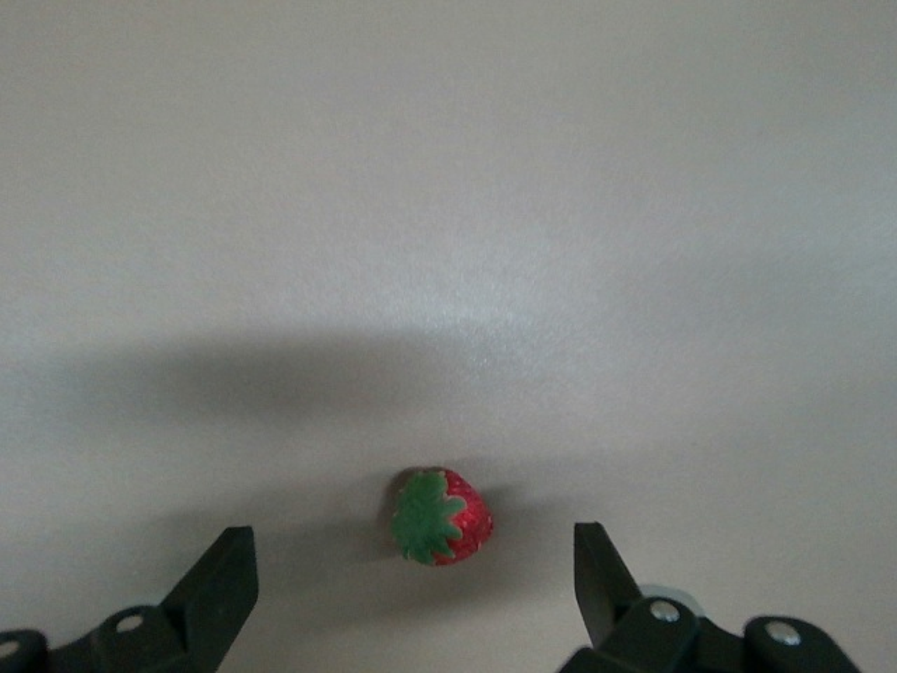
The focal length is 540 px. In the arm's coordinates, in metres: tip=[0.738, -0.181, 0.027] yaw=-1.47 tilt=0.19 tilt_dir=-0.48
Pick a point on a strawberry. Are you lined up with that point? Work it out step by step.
Strawberry: at (440, 519)
Where the gripper would land: (414, 522)
Gap right in the image: about 0.008 m
Gap up in the image: about 0.001 m
Image right, in the arm's axes = (cos(yaw), sin(yaw)) = (cos(-1.47), sin(-1.47)) = (0.101, -0.995)
Image up, in the arm's axes = (-sin(yaw), cos(yaw)) = (0.995, 0.101)
Move = gap right * image right + gap up * image up = 0.008 * (0.101, -0.995) + 0.001 * (0.995, 0.101) = (0.002, -0.008) m
New position = tip + move = (0.738, -0.181) + (0.002, -0.008) = (0.740, -0.189) m
Distance to move = sqrt(0.002^2 + (-0.008)^2) = 0.008 m
Lined up (within 0.02 m)? 0.008 < 0.02, so yes
